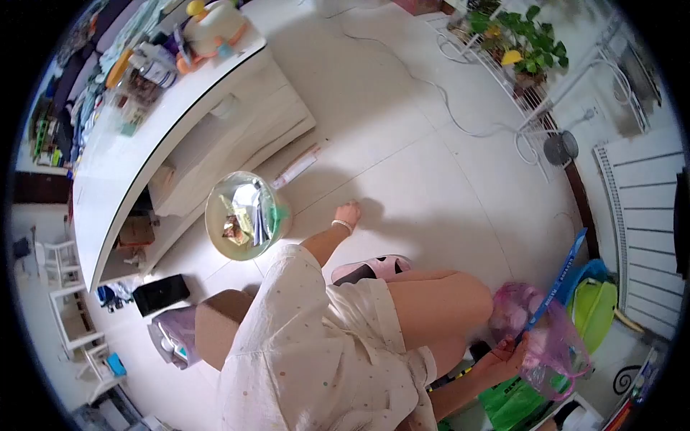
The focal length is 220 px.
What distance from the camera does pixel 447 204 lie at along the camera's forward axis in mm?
690

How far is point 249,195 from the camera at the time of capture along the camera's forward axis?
0.560 meters

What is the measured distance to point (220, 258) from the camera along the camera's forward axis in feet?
2.637

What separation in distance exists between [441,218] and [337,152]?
407 millimetres

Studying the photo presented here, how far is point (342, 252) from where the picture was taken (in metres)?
0.713

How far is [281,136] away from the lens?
63.0 cm

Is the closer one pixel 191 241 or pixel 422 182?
pixel 422 182

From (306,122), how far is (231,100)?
10.82 inches

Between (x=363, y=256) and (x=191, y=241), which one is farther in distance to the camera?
(x=191, y=241)

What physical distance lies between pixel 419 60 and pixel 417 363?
3.347ft

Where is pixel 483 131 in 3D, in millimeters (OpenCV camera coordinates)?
(490, -342, 658)

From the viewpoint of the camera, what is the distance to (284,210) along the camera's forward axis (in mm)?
727

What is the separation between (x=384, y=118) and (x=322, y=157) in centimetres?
25.1

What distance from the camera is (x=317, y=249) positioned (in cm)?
48.8

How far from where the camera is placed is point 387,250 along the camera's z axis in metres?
0.706

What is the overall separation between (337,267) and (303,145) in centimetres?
43.3

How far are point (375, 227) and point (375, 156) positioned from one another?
0.231 metres

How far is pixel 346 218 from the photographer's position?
61.0 cm

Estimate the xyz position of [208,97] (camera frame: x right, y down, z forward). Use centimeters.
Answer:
(-26.8, -24.1, 30.9)

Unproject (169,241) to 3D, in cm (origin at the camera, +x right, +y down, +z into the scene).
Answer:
(-75.5, 6.9, 70.6)
